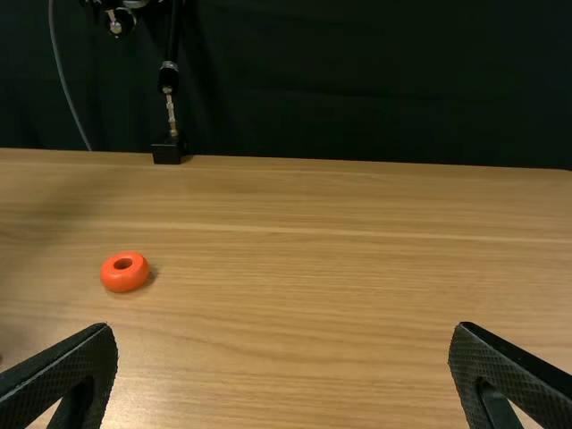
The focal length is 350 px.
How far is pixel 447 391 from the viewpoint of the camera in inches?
9.59

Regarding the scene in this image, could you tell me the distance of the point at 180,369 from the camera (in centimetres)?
25.7

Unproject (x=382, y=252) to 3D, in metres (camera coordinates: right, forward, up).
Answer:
(0.113, 0.384, -0.040)

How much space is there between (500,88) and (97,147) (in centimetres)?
80.2

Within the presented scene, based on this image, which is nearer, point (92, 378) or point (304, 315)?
point (92, 378)

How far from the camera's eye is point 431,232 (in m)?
0.419

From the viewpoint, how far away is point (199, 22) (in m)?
0.616

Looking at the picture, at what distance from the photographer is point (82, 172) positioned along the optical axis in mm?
555

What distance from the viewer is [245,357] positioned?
0.872 ft

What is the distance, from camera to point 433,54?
60.1 centimetres

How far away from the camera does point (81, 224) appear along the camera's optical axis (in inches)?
16.63

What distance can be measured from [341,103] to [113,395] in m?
0.589

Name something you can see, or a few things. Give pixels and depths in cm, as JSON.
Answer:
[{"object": "backdrop", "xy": [357, 81], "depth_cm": 63.6}]

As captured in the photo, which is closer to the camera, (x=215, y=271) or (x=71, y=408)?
(x=71, y=408)

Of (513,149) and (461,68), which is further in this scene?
(513,149)

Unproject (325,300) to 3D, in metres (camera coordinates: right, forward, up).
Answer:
(0.042, 0.319, -0.078)

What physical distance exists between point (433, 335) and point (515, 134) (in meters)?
0.547

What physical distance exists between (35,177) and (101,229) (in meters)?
0.221
